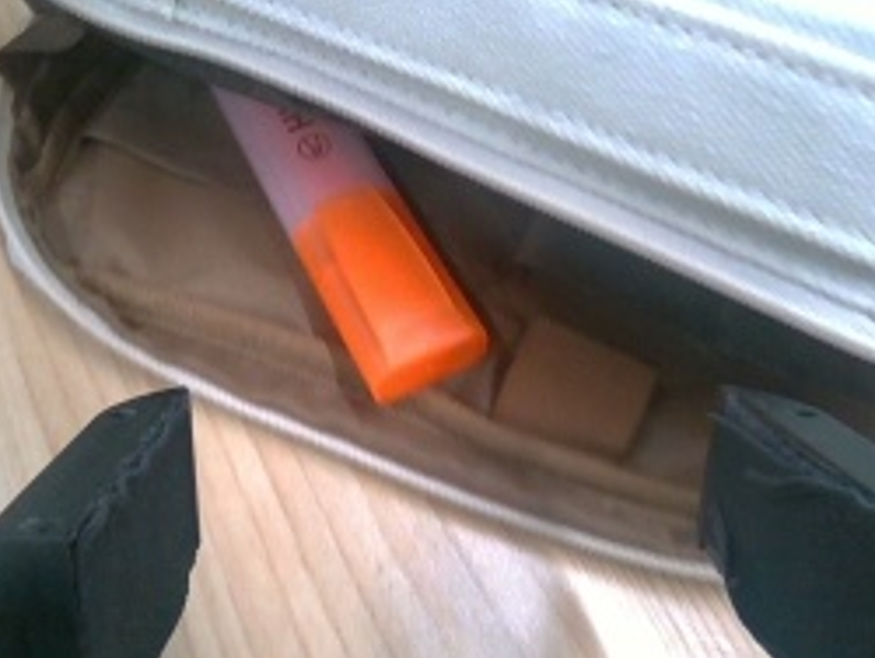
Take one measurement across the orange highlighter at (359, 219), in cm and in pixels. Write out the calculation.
Physical span ≈ 2.4 cm
Opposite edges: (296, 254), (401, 197)
Span in pixels = √((401 - 296)² + (254 - 197)²) = 119 px
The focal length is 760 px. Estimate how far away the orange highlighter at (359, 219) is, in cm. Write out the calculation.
Distance from the camera = focal length · physical span / span in pixels = 760 · 2.4 / 119 = 15.3 cm
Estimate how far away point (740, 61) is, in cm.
9.2
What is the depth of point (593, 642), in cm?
13.7
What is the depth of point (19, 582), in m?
0.065
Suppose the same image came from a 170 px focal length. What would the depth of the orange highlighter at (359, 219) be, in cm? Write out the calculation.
Distance from the camera = focal length · physical span / span in pixels = 170 · 2.4 / 119 = 3.4 cm
